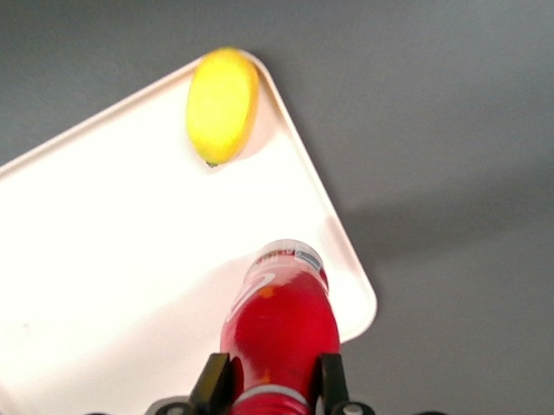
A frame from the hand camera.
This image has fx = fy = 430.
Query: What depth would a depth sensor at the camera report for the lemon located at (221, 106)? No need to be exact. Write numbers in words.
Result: Two hundred ninety-seven millimetres.
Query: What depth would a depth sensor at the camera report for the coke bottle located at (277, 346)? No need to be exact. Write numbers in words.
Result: One hundred forty-two millimetres.
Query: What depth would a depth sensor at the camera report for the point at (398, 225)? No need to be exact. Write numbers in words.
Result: Three hundred fifty-six millimetres.
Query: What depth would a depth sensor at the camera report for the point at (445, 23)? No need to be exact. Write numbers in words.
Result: Three hundred twenty-two millimetres.
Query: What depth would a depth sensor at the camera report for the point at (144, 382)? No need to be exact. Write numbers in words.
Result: Three hundred ninety-two millimetres.
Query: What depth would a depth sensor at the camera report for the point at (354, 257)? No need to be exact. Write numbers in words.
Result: Three hundred fifty-eight millimetres.
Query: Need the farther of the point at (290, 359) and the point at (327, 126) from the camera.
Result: The point at (327, 126).
